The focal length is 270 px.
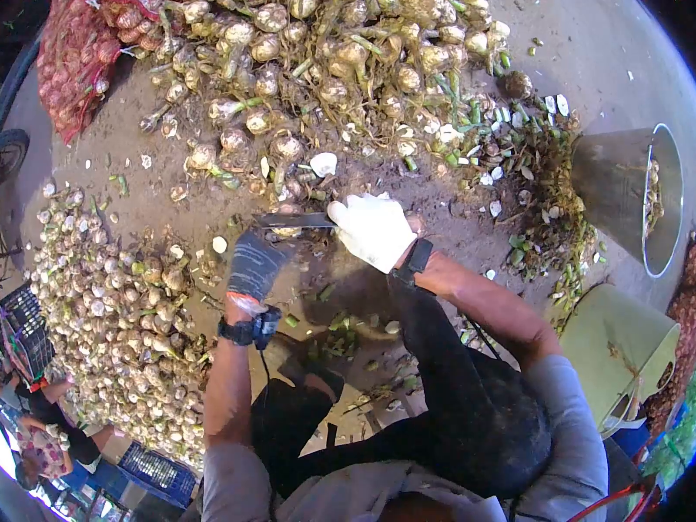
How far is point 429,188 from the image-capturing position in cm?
51.9

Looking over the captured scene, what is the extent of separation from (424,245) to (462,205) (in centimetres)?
25.5

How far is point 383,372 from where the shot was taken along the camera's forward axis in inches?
26.72

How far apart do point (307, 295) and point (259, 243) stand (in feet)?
0.856

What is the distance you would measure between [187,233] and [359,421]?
74.7 cm

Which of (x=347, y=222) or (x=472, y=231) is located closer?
(x=347, y=222)

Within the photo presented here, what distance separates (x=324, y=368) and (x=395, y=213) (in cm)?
47.6

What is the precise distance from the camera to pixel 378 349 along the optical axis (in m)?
0.656

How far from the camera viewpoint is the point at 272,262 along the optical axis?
1.168 ft

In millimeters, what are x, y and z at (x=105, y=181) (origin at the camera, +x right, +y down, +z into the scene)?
(-668, -231, 490)

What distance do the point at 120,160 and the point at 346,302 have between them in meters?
0.714

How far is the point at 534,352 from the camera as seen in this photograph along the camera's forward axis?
10.88 inches

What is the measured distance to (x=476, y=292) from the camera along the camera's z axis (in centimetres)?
33.6

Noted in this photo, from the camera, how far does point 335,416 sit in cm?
73.7

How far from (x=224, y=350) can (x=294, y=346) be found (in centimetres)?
32.0

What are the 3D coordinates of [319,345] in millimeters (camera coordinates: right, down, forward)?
(-70, 212, 647)

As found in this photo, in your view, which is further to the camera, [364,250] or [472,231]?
[472,231]

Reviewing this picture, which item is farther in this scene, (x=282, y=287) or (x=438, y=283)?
(x=282, y=287)

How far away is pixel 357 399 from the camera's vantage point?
0.737m

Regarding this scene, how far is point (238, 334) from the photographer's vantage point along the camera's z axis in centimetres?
33.8

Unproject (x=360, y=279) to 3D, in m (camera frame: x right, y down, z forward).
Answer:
(0.027, 0.041, 0.591)
